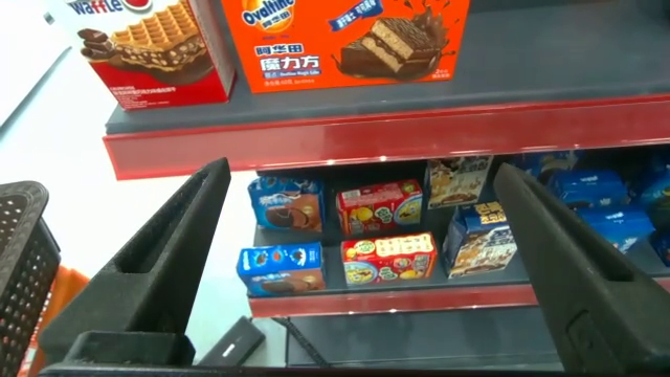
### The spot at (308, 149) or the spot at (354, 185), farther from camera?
The spot at (354, 185)

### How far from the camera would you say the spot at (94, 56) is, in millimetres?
240 millimeters

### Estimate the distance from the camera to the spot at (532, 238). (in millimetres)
104 millimeters

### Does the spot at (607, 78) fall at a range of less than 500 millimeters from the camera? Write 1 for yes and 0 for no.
1

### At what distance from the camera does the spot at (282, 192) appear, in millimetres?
598 millimeters

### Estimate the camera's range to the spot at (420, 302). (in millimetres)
585 millimeters

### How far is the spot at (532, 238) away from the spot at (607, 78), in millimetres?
252 millimeters

